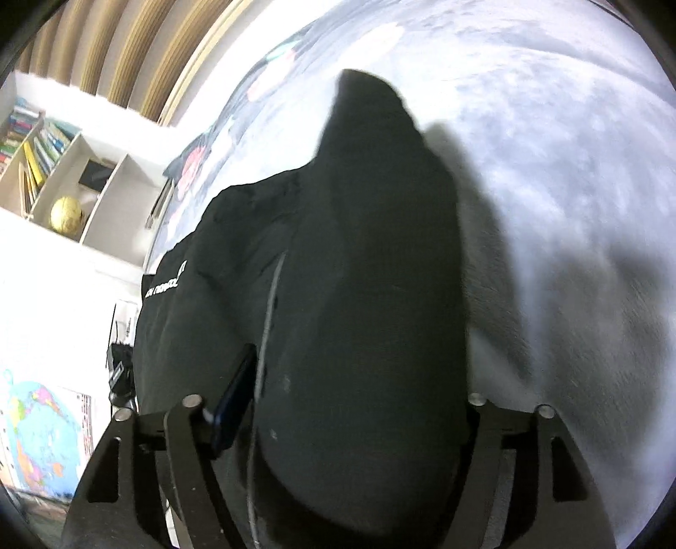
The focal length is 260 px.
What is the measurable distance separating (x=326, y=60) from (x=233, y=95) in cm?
61.4

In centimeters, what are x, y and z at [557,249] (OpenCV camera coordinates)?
(9.2, -1.2, 7.8)

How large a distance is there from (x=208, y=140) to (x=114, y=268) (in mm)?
753

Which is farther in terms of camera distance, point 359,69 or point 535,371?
point 359,69

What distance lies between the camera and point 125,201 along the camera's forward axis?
1.07 meters

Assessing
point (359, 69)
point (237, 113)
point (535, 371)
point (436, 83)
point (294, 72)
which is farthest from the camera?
point (237, 113)

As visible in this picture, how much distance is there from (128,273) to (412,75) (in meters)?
1.35

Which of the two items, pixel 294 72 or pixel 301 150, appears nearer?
pixel 301 150

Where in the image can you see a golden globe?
(66,213)

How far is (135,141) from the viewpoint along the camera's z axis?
0.87 m

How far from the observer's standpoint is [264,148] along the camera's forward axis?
368 millimetres

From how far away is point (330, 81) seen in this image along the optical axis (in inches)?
11.51

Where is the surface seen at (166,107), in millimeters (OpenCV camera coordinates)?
(-711, -717, 726)

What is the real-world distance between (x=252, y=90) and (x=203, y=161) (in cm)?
28.1

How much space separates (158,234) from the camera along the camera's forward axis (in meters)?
1.01

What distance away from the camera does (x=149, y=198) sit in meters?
1.20

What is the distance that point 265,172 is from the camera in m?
0.33

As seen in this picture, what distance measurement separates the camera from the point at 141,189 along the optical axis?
116.1cm
